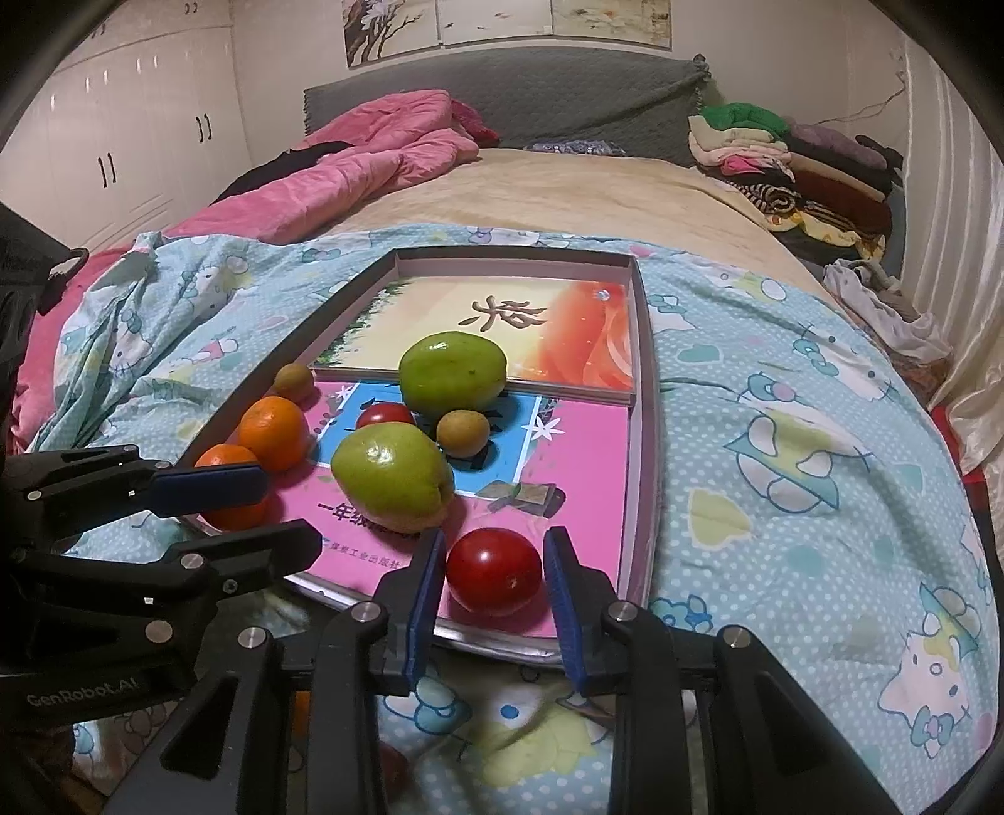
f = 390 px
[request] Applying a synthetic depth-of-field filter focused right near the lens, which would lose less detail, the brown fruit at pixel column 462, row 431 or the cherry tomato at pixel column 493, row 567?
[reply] the cherry tomato
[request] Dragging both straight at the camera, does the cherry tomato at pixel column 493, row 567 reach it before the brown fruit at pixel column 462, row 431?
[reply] yes
